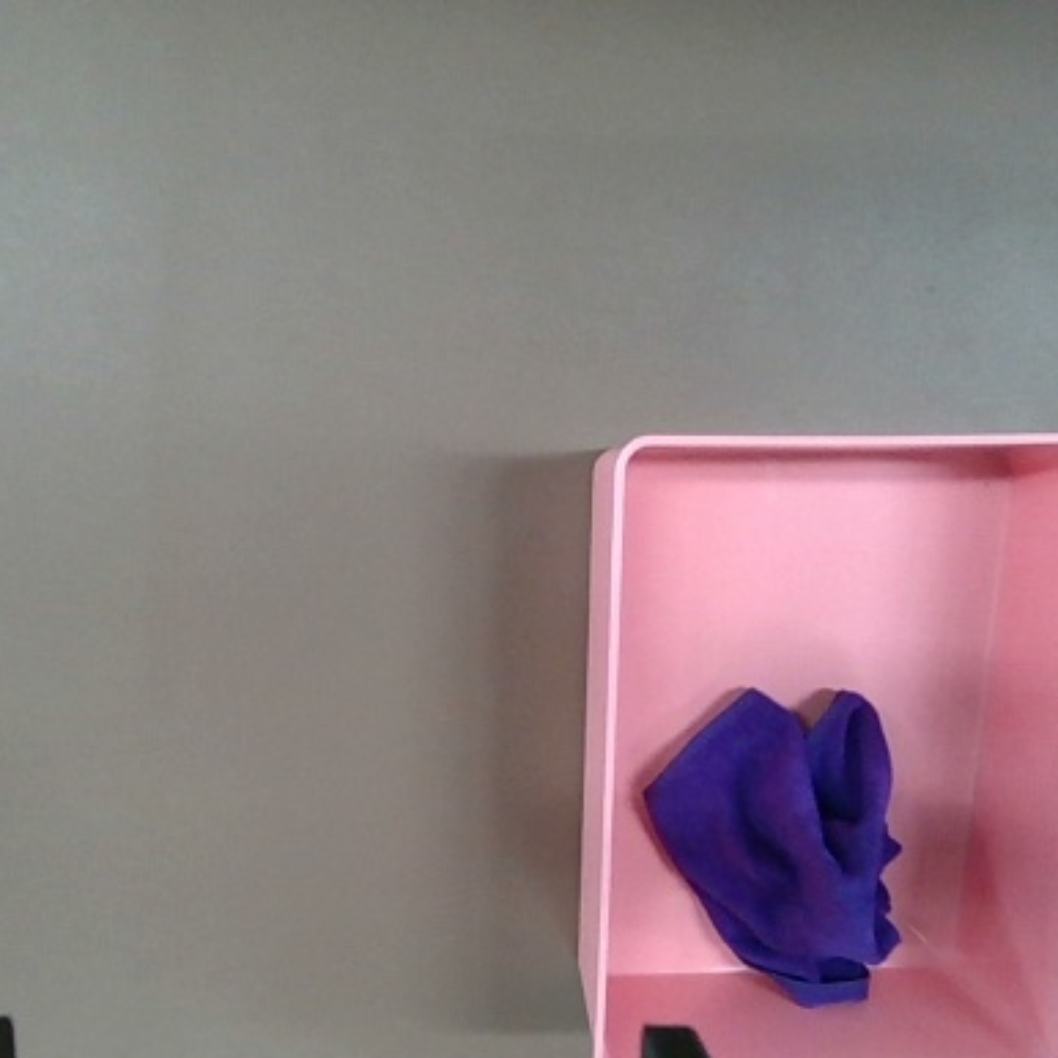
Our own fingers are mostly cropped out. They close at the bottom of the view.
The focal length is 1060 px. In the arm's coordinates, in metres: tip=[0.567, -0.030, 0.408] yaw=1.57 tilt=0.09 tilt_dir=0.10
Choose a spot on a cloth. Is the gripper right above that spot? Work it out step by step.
Cloth: pixel (766, 809)
Going straight down, the gripper lands at: (375, 616)
Offset right in the picture ~ 0.203 m
Offset up in the picture ~ -0.097 m
Picture right, in the arm's axes = (cos(yaw), sin(yaw)) = (cos(1.57), sin(1.57)) = (0.001, 1.000)
Picture up, in the arm's axes = (-sin(yaw), cos(yaw)) = (-1.000, 0.001)
Move = offset right * picture right + offset up * picture up = 0.203 * (0.001, 1.000) + (-0.097) * (-1.000, 0.001) = (0.097, 0.203) m
Target = tip + move = (0.567, -0.030) + (0.097, 0.203) = (0.664, 0.173) m
Distance to move = sqrt(0.097**2 + 0.203**2) = 0.225 m
Lined up (within 0.02 m)? 0.225 >= 0.02, so no
